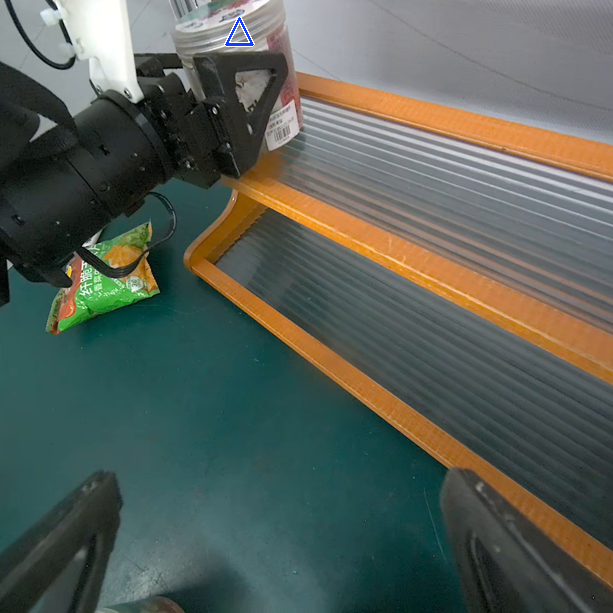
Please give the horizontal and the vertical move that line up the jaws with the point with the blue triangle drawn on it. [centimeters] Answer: Roughly 2.7 centimeters to the left and 13.3 centimeters up.
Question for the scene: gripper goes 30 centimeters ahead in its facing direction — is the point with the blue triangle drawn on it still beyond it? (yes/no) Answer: no
